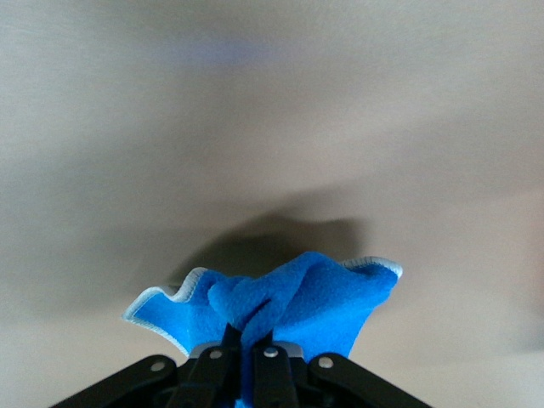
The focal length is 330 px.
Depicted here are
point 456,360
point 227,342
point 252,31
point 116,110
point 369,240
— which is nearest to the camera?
point 227,342

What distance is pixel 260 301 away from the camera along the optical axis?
0.139m

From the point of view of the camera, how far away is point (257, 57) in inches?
6.00

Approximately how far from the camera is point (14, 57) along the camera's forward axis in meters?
0.151

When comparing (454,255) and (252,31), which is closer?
(252,31)

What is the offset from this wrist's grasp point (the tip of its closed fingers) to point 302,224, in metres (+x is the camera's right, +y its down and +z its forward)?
(0.029, -0.047, 0.048)

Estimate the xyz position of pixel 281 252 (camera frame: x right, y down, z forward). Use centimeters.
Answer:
(0.5, 3.3, 22.7)

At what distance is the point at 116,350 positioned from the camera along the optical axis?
29.7cm

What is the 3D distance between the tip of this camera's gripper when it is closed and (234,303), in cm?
3.0

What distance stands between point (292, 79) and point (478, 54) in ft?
0.286

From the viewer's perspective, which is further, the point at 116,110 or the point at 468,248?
the point at 468,248

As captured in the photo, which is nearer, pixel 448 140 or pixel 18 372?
pixel 448 140

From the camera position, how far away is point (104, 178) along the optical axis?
191 mm

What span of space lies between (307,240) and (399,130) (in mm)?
90

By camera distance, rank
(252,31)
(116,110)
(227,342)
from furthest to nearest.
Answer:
(116,110) → (252,31) → (227,342)

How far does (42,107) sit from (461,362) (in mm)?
389

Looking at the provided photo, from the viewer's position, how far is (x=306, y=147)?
0.180m

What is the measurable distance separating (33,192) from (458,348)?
359mm

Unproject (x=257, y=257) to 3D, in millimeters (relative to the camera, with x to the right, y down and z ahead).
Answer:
(-12, 36, 229)

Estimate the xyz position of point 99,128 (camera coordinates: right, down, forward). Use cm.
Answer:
(-9.2, -4.0, 17.2)

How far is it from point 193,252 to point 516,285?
0.243m

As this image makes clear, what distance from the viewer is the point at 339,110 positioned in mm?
168

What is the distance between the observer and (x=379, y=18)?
14.3cm

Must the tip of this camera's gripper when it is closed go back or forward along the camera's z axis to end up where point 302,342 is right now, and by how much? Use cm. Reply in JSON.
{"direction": "back", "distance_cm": 2.0}

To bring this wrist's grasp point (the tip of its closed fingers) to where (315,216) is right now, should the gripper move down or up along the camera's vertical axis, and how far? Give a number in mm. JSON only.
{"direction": "up", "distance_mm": 53}

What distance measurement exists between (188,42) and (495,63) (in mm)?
145

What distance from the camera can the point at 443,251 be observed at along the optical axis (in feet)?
0.744
